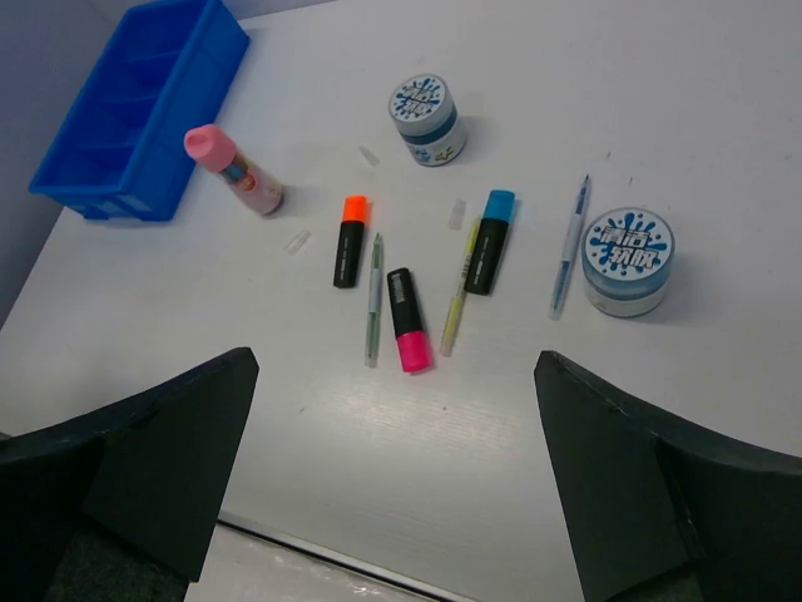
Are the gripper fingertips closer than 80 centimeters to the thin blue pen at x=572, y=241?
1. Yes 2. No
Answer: 1. Yes
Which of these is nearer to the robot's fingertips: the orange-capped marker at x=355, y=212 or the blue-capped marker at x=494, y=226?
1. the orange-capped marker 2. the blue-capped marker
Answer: 2. the blue-capped marker
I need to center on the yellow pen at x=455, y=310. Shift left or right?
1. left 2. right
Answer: 2. right
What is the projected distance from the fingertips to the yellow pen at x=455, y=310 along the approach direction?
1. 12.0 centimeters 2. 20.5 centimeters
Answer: 2. 20.5 centimeters
